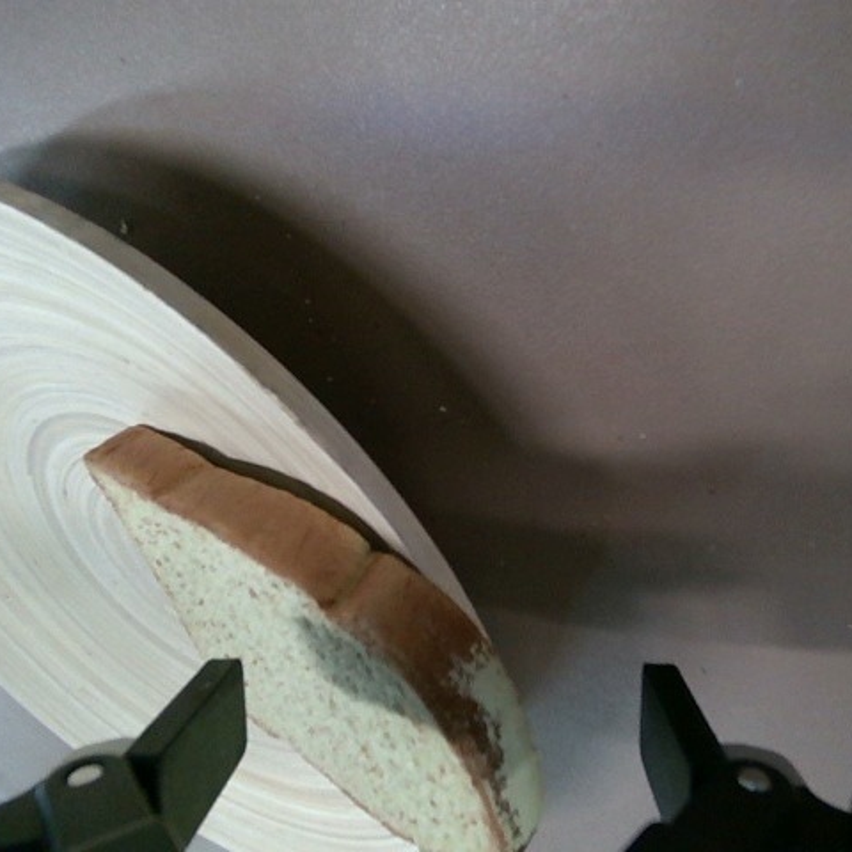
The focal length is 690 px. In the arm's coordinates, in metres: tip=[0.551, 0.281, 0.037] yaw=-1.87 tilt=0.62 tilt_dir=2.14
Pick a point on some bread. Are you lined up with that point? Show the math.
Bread: pixel (373, 675)
Going straight down, the gripper lands at: (449, 679)
Offset right in the image ≈ -0.009 m
Offset up in the image ≈ 0.016 m
Image right, in the arm's axes = (cos(yaw), sin(yaw)) = (cos(-1.87), sin(-1.87)) = (-0.295, -0.956)
Image up, in the arm's axes = (-sin(yaw), cos(yaw)) = (0.956, -0.295)
Move = offset right * image right + offset up * image up = -0.009 * (-0.295, -0.956) + 0.016 * (0.956, -0.295) = (0.018, 0.004) m
Target = tip + move = (0.551, 0.281) + (0.018, 0.004) = (0.569, 0.285) m
Distance to move = sqrt(0.018^2 + 0.004^2) = 0.018 m
Lined up (within 0.02 m)? 0.018 < 0.02, so yes
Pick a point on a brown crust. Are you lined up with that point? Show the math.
Brown crust: pixel (366, 590)
Going straight down, the gripper lands at: (449, 679)
Offset right in the image ≈ -0.013 m
Offset up in the image ≈ 0.034 m
Image right, in the arm's axes = (cos(yaw), sin(yaw)) = (cos(-1.87), sin(-1.87)) = (-0.295, -0.956)
Image up, in the arm's axes = (-sin(yaw), cos(yaw)) = (0.956, -0.295)
Move = offset right * image right + offset up * image up = -0.013 * (-0.295, -0.956) + 0.034 * (0.956, -0.295) = (0.036, 0.002) m
Target = tip + move = (0.551, 0.281) + (0.036, 0.002) = (0.587, 0.283) m
Distance to move = sqrt(0.036^2 + 0.002^2) = 0.036 m
Lined up (within 0.02 m)? 0.036 >= 0.02, so no
